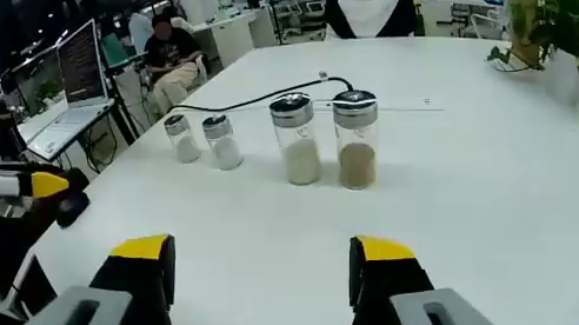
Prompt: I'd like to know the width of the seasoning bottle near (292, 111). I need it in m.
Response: roughly 0.046 m

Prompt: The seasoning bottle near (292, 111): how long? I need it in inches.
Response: 5.1 in or so.

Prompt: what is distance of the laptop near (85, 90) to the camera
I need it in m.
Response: That's 0.632 m.

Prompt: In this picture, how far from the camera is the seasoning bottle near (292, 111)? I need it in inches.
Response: The camera is 11.6 in from the seasoning bottle near (292, 111).

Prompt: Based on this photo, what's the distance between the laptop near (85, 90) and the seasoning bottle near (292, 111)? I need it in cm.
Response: roughly 68.8 cm

